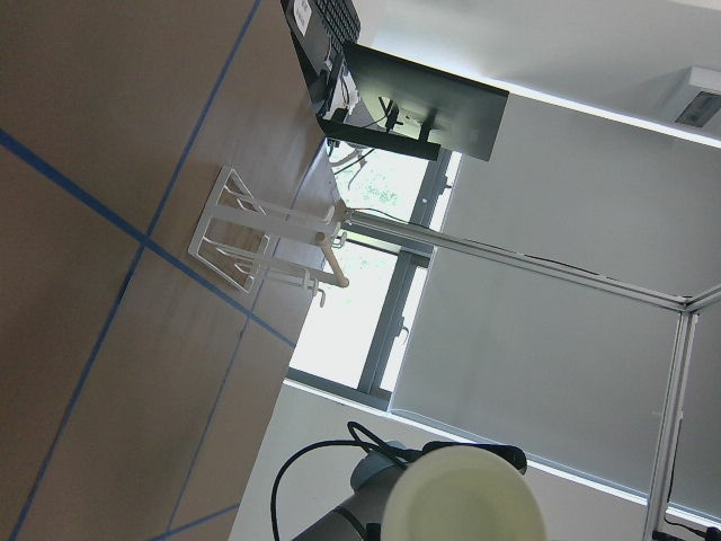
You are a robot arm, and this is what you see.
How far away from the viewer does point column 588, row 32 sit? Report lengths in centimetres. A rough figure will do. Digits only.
221
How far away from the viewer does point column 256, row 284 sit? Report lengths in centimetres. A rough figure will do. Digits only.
98
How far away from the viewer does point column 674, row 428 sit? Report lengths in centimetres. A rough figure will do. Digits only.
123
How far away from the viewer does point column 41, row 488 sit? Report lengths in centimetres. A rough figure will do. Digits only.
55
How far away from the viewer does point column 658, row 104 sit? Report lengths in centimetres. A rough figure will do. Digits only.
248
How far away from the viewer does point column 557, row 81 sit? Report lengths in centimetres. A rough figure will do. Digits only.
257
